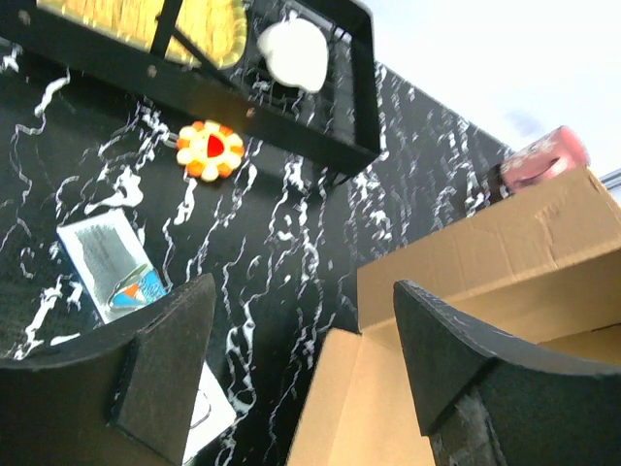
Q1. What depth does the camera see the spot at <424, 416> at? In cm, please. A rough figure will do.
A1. 11

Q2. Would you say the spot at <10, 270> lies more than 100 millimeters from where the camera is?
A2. yes

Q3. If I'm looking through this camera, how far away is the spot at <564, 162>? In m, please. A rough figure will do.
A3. 0.62

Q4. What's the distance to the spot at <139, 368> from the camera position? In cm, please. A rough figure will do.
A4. 8

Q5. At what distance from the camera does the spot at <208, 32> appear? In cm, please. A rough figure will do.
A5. 41

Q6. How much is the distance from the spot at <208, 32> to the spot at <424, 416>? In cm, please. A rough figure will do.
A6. 43

